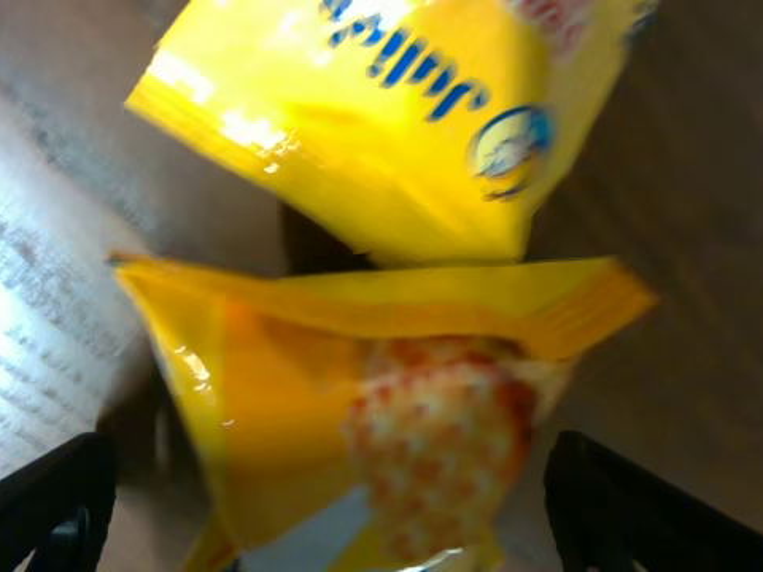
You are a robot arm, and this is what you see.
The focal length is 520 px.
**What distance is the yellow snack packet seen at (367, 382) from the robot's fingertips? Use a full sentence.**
The yellow snack packet seen at (367, 382) lies roughly 4.2 cm from the fingertips.

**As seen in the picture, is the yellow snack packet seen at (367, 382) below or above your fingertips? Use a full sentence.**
The yellow snack packet seen at (367, 382) appears above the fingertips in the picture.

